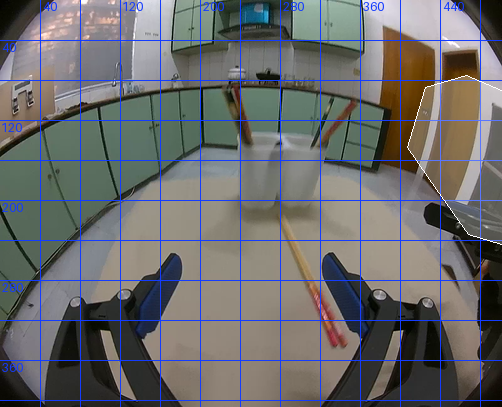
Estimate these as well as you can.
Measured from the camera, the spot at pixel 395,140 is 78.7 inches away.
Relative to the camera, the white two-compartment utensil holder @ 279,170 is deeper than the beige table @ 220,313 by 4.8 inches.
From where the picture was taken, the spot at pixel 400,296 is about 7.4 inches away.
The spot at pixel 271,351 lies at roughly 5.9 inches from the camera.
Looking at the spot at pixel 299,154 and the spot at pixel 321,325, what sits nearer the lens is the spot at pixel 321,325.
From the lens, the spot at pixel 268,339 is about 6.4 inches away.
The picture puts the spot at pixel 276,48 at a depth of 72.4 inches.
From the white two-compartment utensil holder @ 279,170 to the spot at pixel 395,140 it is 106.1 inches.
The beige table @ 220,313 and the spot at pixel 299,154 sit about 9.9 inches from each other.
